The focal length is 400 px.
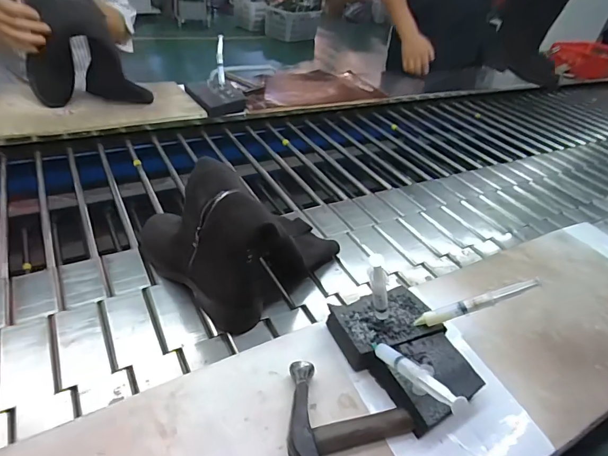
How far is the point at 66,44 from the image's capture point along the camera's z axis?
0.89 metres

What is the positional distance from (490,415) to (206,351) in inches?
13.69

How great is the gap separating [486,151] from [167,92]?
3.117 feet

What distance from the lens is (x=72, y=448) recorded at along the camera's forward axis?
36.8 cm

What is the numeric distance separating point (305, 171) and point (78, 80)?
652 mm

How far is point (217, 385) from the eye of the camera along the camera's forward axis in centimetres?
43.9

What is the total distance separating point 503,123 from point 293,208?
0.98 meters

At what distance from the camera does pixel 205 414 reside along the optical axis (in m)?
0.41

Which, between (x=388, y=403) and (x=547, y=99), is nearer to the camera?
(x=388, y=403)

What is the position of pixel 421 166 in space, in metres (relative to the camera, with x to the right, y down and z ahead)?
(0.311, -0.164, 1.090)

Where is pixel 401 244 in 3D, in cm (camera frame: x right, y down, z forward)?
(18.5, 3.1, 78.2)

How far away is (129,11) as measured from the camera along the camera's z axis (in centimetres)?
116.1

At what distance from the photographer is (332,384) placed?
465 millimetres

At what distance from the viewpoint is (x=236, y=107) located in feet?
3.53

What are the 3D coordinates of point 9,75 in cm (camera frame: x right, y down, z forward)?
(-89.5, -46.4, 119.0)

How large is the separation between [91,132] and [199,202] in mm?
583

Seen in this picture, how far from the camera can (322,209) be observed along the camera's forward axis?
0.84 metres

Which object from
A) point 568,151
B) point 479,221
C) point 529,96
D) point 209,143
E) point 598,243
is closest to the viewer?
point 598,243

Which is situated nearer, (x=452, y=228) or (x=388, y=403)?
(x=388, y=403)

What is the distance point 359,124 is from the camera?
4.145ft

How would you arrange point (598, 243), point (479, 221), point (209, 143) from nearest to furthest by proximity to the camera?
point (598, 243) → point (479, 221) → point (209, 143)

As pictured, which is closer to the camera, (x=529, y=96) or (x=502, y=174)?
(x=502, y=174)

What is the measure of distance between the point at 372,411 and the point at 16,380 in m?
0.42
